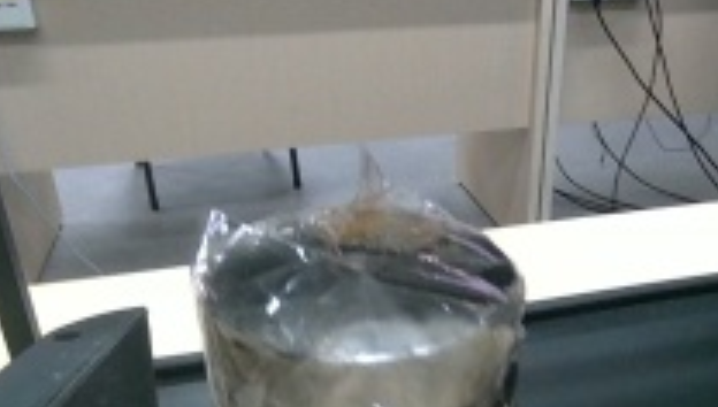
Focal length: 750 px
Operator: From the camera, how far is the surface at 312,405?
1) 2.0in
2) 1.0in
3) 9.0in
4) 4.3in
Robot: 4)
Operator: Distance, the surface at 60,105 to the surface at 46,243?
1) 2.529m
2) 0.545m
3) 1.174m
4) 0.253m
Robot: 2)
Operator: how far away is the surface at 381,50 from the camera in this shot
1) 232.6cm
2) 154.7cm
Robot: 2)
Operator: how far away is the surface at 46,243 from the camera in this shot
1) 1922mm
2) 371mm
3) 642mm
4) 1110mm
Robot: 1)
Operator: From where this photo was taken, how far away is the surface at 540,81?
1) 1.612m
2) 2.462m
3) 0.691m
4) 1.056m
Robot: 1)
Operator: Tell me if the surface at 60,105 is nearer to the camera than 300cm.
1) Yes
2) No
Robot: 1)
